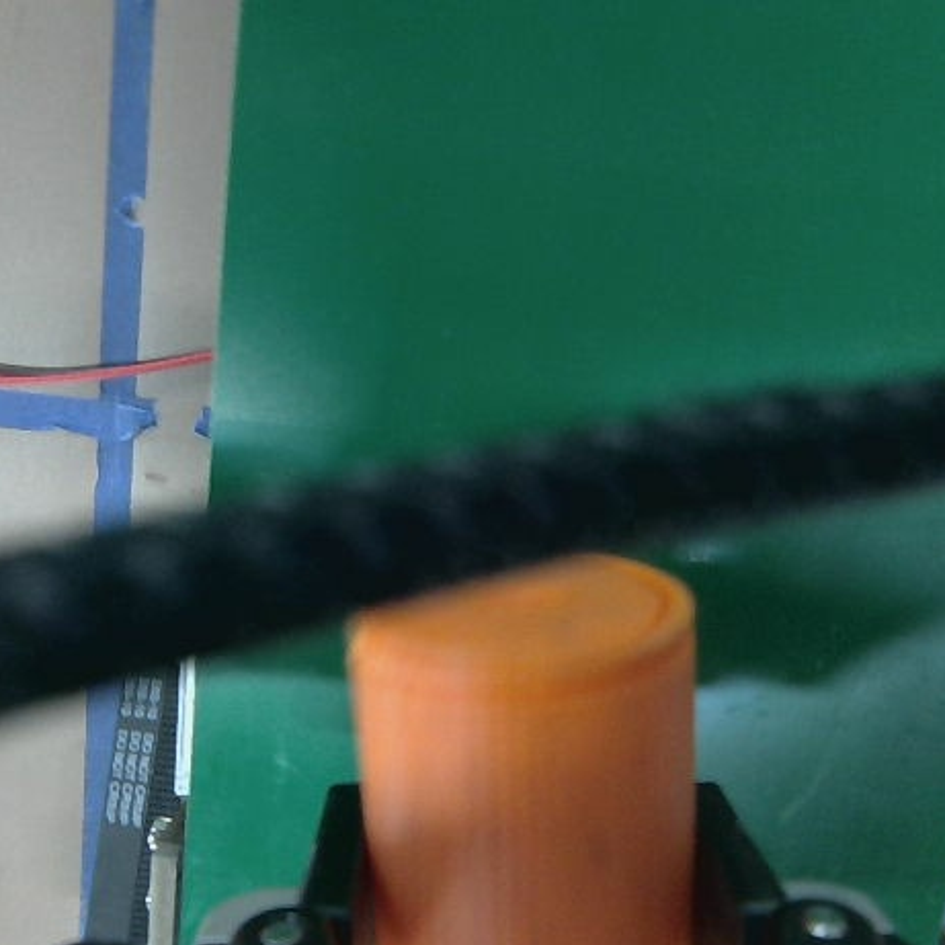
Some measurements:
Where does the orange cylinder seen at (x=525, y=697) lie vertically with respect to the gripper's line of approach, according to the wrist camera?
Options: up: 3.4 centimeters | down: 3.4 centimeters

up: 3.4 centimeters

